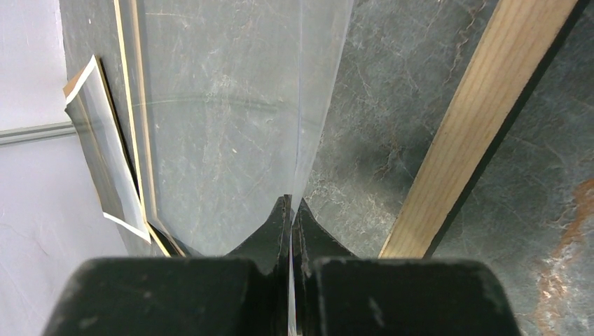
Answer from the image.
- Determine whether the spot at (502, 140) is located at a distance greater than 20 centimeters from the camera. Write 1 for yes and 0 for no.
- 0
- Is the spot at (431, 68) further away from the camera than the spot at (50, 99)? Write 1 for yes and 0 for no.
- 0
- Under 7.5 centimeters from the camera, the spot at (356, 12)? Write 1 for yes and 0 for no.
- 0
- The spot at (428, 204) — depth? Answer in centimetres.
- Roughly 12.7 centimeters from the viewpoint.
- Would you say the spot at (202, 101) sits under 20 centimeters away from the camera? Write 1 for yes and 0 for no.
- 0
